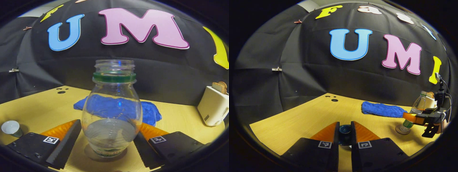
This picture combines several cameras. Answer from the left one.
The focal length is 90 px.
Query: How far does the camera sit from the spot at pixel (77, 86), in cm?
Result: 61.4 centimetres
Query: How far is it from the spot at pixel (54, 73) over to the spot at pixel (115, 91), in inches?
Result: 27.0 inches
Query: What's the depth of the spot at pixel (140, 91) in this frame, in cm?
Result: 48.9 centimetres
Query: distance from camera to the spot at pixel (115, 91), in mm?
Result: 77 millimetres
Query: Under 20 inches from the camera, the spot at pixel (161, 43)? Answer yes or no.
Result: yes
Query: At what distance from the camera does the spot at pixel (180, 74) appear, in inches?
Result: 14.4 inches
